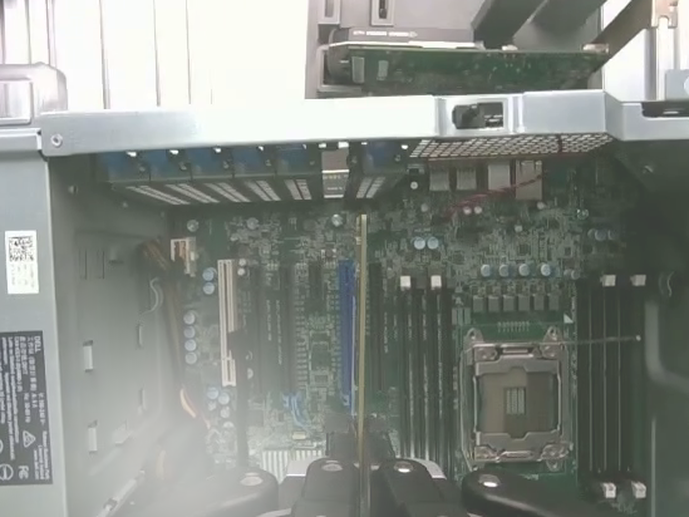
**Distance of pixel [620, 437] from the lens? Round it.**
Roughly 35 cm

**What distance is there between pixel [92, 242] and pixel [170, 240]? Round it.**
Roughly 11 cm

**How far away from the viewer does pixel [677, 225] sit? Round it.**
Roughly 32 cm

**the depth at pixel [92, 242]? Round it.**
Roughly 23 cm

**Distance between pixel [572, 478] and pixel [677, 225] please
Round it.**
Roughly 19 cm

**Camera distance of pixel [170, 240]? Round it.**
Roughly 34 cm

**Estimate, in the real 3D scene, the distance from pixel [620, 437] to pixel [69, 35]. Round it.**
Roughly 49 cm

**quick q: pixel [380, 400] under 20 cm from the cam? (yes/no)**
No

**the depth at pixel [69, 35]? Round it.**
Roughly 36 cm

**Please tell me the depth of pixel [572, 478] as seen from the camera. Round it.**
Roughly 35 cm

